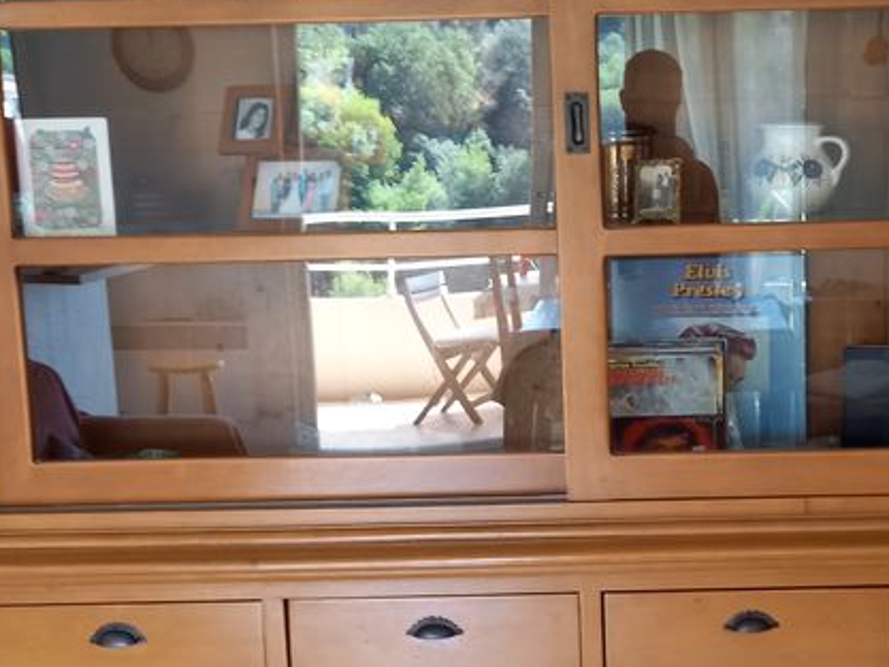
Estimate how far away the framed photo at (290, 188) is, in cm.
237.0
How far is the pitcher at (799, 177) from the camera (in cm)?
229.0
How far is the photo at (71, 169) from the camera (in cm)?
228.8
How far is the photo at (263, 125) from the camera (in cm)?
231.7
